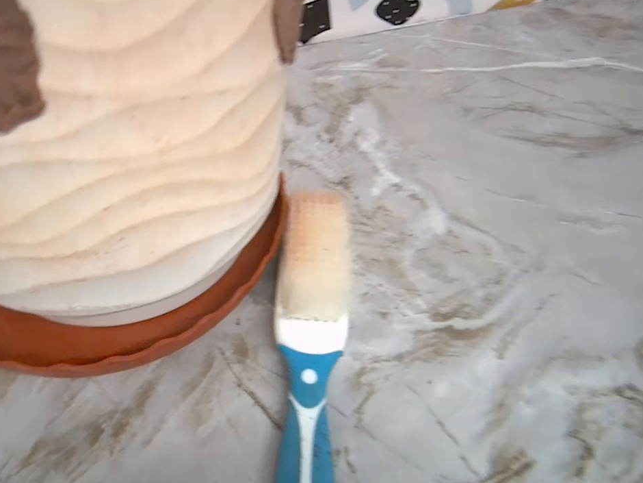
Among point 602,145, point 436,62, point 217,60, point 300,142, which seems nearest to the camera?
point 217,60

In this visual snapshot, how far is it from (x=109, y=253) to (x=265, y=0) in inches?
4.03

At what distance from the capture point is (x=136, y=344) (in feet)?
0.659

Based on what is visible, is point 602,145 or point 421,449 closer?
point 421,449

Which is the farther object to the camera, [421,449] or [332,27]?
[332,27]

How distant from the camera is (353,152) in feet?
1.134

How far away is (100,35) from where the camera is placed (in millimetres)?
120

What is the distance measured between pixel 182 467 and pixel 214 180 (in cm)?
11.4

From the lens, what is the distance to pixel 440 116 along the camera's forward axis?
38.4cm

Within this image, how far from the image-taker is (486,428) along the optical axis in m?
0.215

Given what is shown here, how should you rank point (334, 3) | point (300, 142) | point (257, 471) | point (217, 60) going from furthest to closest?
point (334, 3)
point (300, 142)
point (257, 471)
point (217, 60)

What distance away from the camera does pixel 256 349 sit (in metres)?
0.228

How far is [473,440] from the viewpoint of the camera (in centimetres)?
21.1

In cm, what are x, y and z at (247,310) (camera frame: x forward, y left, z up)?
(24.3, 4.1, -3.5)

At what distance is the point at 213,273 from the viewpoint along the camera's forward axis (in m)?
0.216

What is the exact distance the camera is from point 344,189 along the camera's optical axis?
0.317 meters

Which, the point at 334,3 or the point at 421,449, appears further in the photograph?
the point at 334,3

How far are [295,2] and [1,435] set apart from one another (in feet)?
0.703

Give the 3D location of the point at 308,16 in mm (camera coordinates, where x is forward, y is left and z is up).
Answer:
(487, 20, 207)

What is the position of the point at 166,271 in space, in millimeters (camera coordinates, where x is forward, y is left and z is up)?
(190, 68, -12)

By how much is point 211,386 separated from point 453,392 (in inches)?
4.39

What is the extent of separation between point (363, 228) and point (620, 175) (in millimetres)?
172

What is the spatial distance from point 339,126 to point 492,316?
0.574 feet
